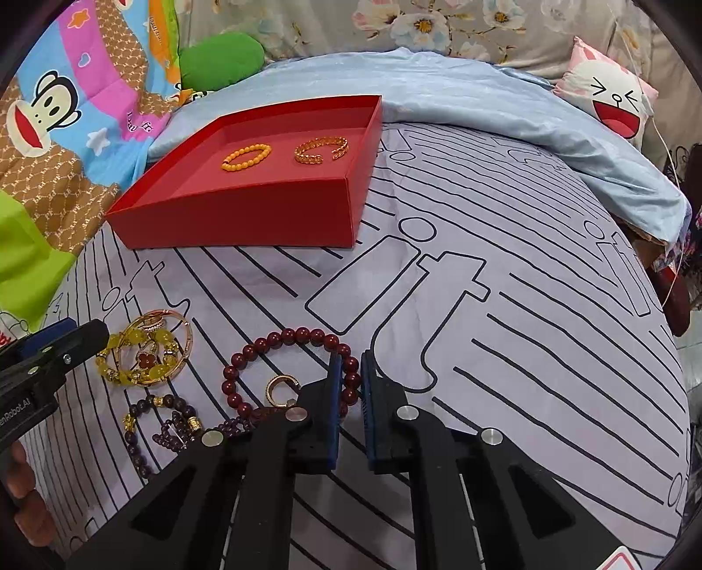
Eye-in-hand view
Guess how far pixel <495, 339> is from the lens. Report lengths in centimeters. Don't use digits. Thirteen centimetres
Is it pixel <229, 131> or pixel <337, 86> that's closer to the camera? Pixel <229, 131>
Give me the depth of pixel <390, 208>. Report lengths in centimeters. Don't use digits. Nineteen centimetres
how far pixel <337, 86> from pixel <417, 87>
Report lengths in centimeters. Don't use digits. Fourteen centimetres
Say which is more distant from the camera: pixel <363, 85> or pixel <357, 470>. Pixel <363, 85>
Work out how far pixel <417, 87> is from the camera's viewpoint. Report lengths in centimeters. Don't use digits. Thirty-six centimetres
